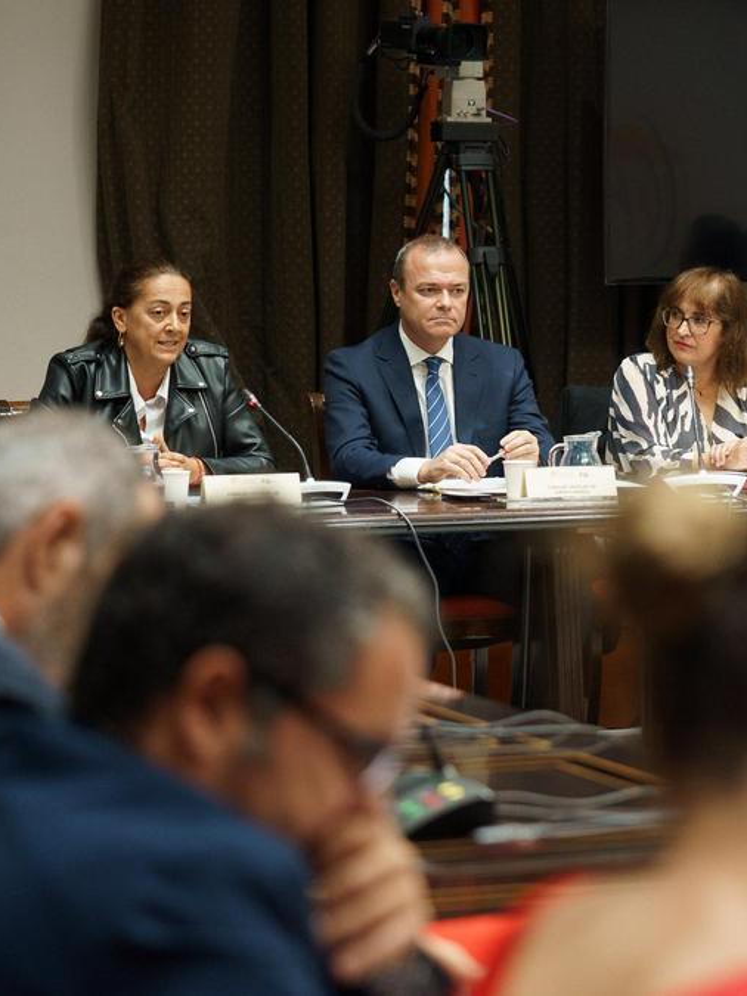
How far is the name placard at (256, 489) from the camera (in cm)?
742.3
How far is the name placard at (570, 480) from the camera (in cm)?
779.0
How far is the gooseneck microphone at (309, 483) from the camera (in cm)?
786.0
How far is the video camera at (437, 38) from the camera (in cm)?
1076.5
